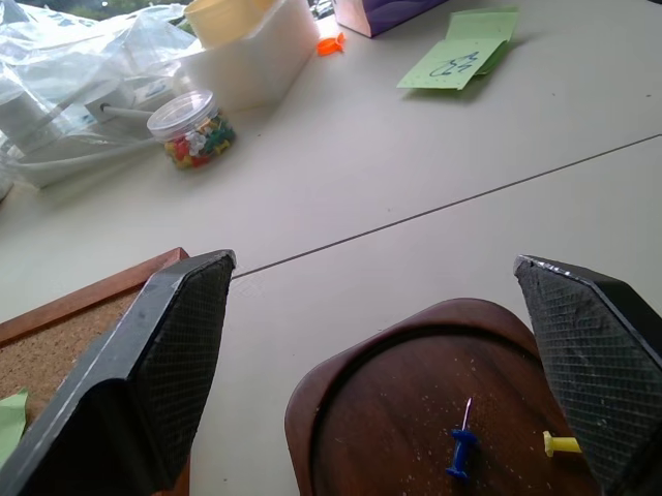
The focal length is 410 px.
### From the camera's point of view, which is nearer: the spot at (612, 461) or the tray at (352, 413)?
Looks like the spot at (612, 461).

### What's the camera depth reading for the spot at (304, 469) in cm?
It's about 13.9 cm away.

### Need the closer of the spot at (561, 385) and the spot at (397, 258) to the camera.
the spot at (561, 385)

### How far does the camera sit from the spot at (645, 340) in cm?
The camera is 6.2 cm from the spot at (645, 340).

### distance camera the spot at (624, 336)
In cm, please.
Depth: 6.4 cm.

